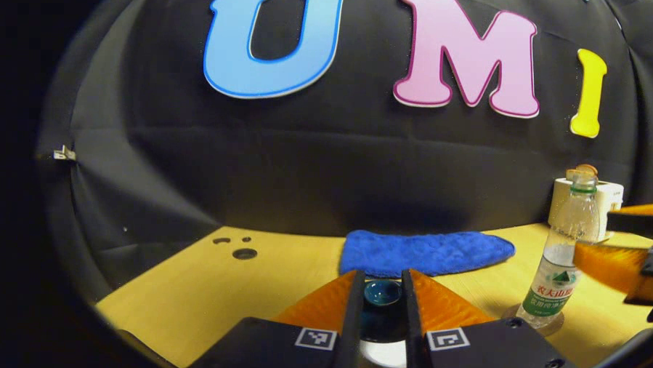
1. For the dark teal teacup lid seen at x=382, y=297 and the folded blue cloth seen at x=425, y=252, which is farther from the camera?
folded blue cloth
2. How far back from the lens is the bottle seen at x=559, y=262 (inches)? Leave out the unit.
4.8
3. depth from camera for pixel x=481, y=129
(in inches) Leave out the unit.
14.8
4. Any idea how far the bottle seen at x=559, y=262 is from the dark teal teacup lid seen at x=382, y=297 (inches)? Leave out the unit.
7.3
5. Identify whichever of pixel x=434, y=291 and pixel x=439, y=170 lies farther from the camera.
pixel x=439, y=170
